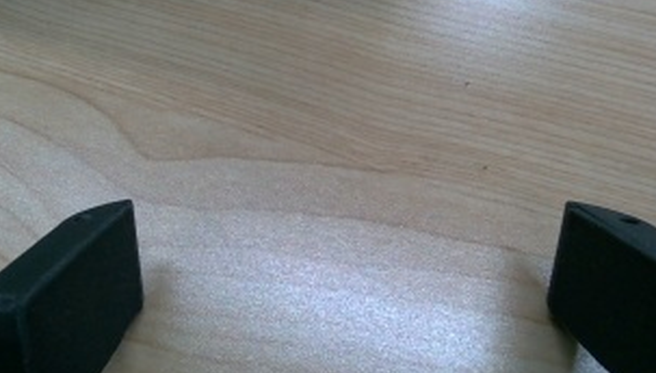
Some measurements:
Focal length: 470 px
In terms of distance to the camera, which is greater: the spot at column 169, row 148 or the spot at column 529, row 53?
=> the spot at column 529, row 53
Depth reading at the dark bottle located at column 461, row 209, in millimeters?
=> I can't answer that: there isn't a dark bottle in the photo.
